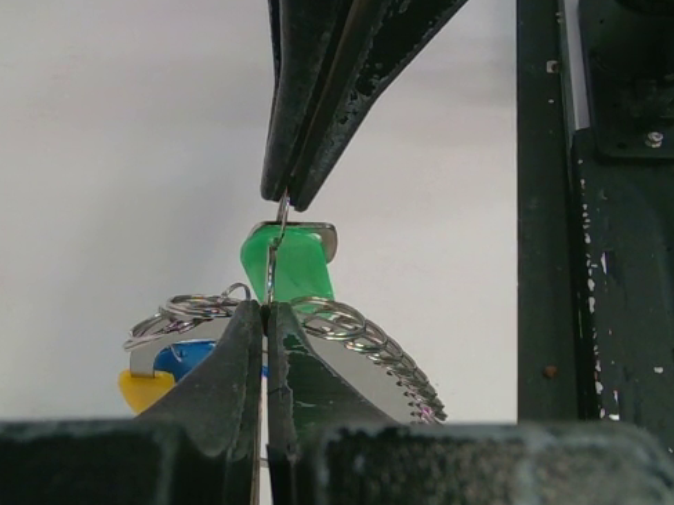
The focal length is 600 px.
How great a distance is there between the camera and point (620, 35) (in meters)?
0.43

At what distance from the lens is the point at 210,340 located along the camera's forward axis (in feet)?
0.52

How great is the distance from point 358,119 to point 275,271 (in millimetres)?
47

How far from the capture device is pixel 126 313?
403mm

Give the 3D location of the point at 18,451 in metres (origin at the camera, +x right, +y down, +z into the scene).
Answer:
(-0.018, 0.011, 0.031)

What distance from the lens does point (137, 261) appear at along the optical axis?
428 millimetres

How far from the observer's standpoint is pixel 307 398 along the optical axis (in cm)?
8.7

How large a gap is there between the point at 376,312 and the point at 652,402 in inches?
6.12

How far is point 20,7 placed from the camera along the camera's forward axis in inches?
26.49

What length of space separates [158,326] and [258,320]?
0.04 metres

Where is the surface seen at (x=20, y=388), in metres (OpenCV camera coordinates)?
(-0.212, 0.091, 0.377)

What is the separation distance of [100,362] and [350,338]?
280 mm

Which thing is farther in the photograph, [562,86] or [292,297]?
[562,86]

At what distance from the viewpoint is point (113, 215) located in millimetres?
458

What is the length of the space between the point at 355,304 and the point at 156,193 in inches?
7.56

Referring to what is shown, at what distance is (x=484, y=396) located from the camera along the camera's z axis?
0.34 meters

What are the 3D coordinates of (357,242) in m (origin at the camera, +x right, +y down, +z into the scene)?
(0.012, -0.007, 0.416)

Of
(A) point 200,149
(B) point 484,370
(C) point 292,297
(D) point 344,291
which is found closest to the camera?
(C) point 292,297

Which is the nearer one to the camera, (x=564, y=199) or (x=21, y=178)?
(x=564, y=199)

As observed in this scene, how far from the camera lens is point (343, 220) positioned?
42.9cm

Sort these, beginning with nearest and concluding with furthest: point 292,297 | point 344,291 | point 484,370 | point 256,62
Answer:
1. point 292,297
2. point 484,370
3. point 344,291
4. point 256,62

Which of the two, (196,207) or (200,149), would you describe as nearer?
(196,207)

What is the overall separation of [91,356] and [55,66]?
357 mm
